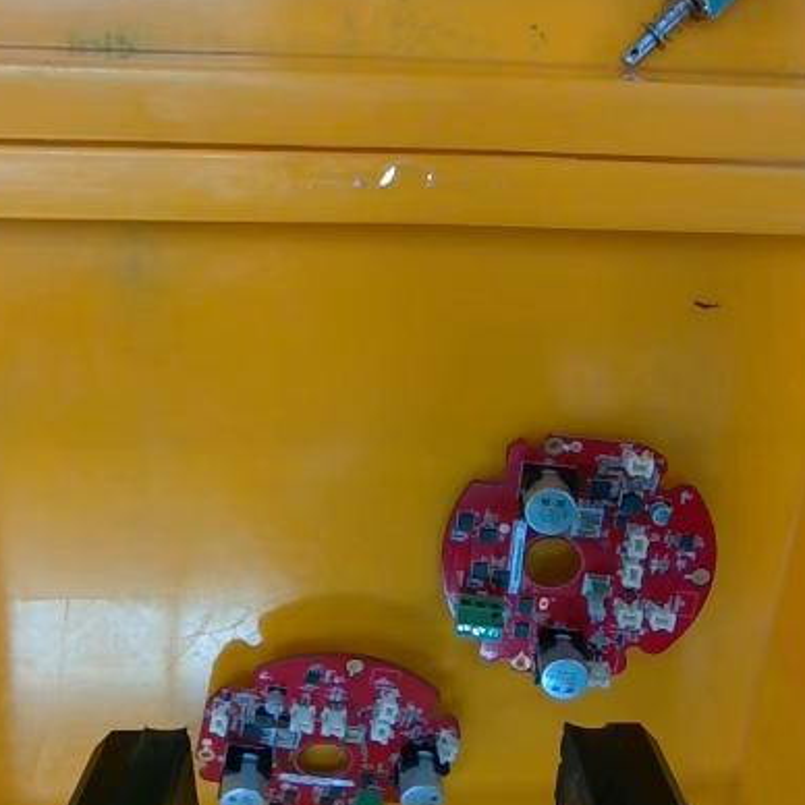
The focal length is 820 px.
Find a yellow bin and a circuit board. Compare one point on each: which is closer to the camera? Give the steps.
Yellow bin: at (237, 169), depth ≈ 17.1 cm
Circuit board: at (598, 550), depth ≈ 27.3 cm
Compare the depths: 17.1 < 27.3
Closer to the camera: yellow bin
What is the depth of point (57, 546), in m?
0.271
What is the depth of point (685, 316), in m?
0.259
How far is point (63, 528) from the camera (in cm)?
26.9
